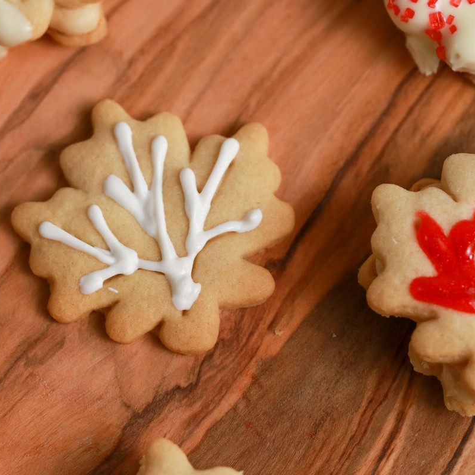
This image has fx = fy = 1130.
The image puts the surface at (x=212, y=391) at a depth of 25.5 centimeters.
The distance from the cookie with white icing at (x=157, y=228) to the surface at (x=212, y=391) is 3.9 centimeters.
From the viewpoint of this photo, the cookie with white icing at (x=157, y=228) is 25.8 centimeters away.
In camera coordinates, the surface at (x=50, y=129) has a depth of 27.4 centimeters.
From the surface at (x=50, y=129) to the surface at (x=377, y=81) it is 8.1 centimeters.
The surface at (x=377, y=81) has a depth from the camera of 27.8 centimeters.
